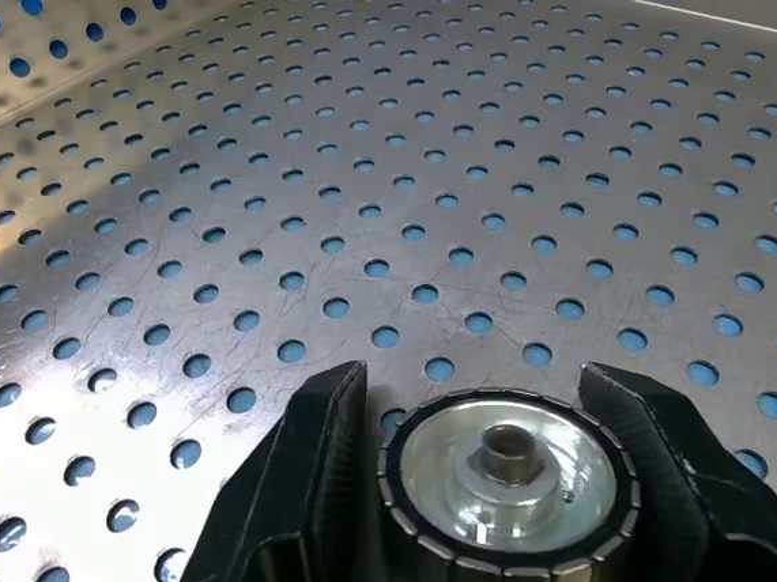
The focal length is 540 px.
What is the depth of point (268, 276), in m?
0.133
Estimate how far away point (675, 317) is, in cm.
11.8
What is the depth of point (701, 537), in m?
0.061
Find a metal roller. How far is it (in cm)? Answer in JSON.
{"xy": [509, 492], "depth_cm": 7.3}
